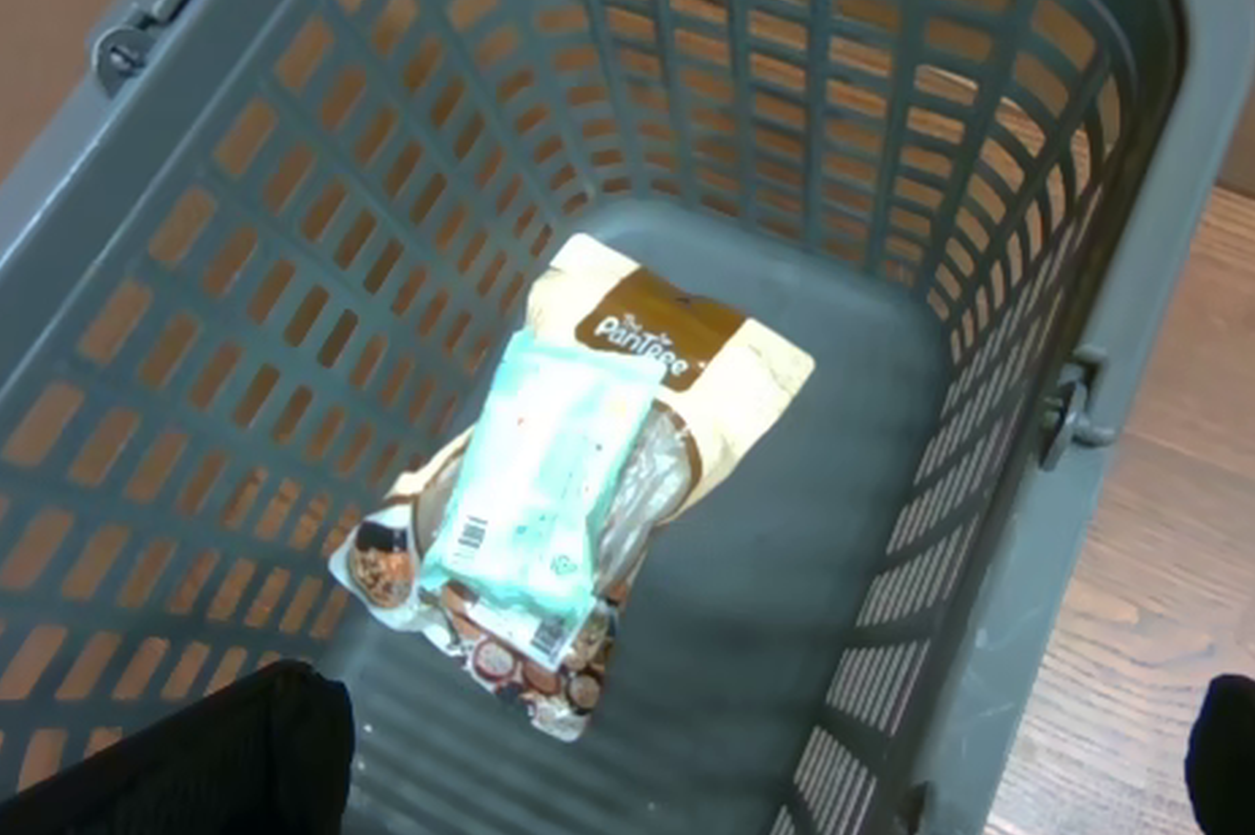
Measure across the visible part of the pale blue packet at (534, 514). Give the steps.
True size: about 13.1 cm
Edges: (498, 611), (596, 350)
Apparent size = sqrt((596 - 498)^2 + (611 - 350)^2) = 279 px
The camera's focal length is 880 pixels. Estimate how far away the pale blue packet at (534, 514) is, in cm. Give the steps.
Distance = focal length * true size / apparent size = 880 * 13.1 / 279 = 41.3 cm
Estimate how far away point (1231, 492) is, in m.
0.462
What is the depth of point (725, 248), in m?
0.493
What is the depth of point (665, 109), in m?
0.420
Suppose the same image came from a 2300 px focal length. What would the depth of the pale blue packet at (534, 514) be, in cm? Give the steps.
Distance = focal length * true size / apparent size = 2300 * 13.1 / 279 = 108.0 cm
